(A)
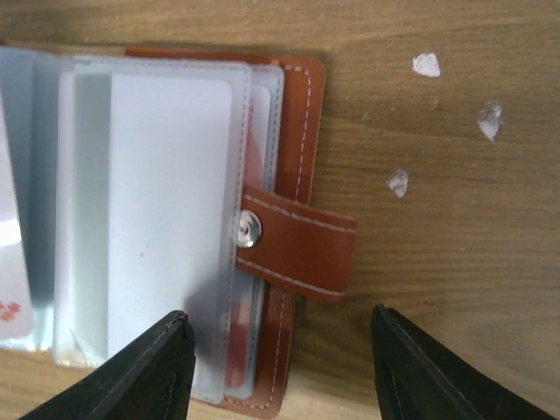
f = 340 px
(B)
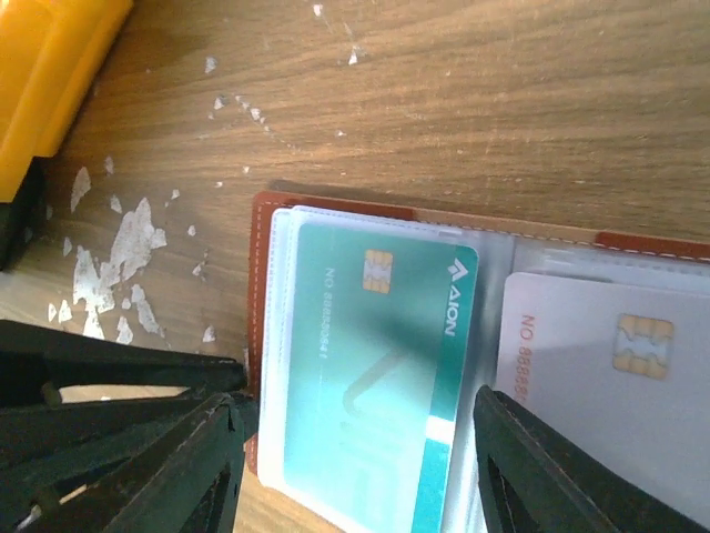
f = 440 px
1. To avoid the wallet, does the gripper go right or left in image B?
left
